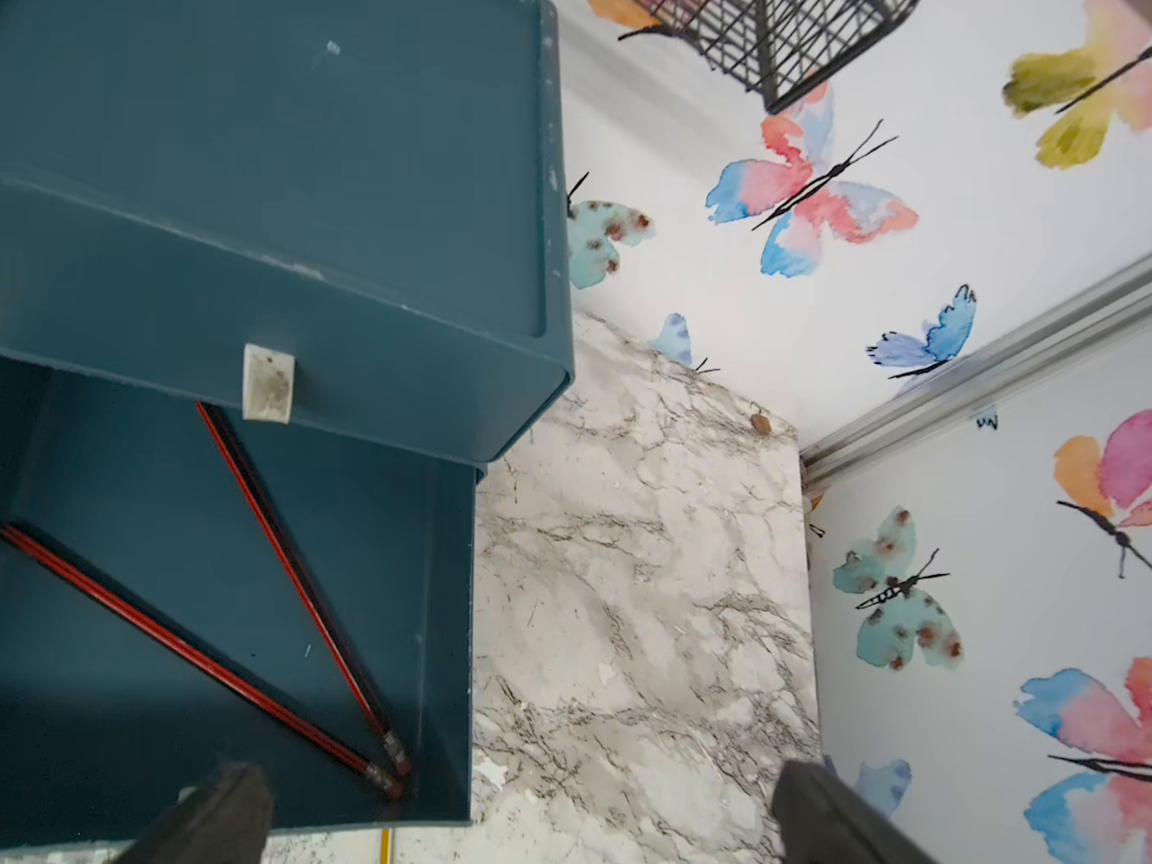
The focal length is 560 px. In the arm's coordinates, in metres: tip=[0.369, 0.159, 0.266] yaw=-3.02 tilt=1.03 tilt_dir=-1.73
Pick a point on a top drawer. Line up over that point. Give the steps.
Top drawer: pixel (144, 183)
Where the gripper would land: (328, 807)
Error right in the picture ~ -0.093 m
Error up in the picture ~ 0.128 m
Picture right, in the arm's axes = (cos(yaw), sin(yaw)) = (cos(-3.02), sin(-3.02)) = (-0.993, -0.121)
Picture up, in the arm's axes = (-sin(yaw), cos(yaw)) = (0.121, -0.993)
Move = error right * picture right + error up * picture up = -0.093 * (-0.993, -0.121) + 0.128 * (0.121, -0.993) = (0.108, -0.116) m
Goal = tip + move = (0.369, 0.159) + (0.108, -0.116) = (0.477, 0.043) m
Distance to move = sqrt(0.108**2 + (-0.116)**2) = 0.158 m
Lined up to begin with (within 0.02 m)? 0.158 >= 0.02, so no
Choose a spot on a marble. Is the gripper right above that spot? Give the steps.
Marble: pixel (640, 589)
Where the gripper would land: (328, 807)
Error right in the picture ~ 0.233 m
Error up in the picture ~ 0.147 m
Picture right, in the arm's axes = (cos(yaw), sin(yaw)) = (cos(-3.02), sin(-3.02)) = (-0.993, -0.121)
Picture up, in the arm's axes = (-sin(yaw), cos(yaw)) = (0.121, -0.993)
Move = error right * picture right + error up * picture up = 0.233 * (-0.993, -0.121) + 0.147 * (0.121, -0.993) = (-0.214, -0.174) m
Goal = tip + move = (0.369, 0.159) + (-0.214, -0.174) = (0.155, -0.015) m
Distance to move = sqrt((-0.214)**2 + (-0.174)**2) = 0.276 m
Lined up (within 0.02 m)? 0.276 >= 0.02, so no
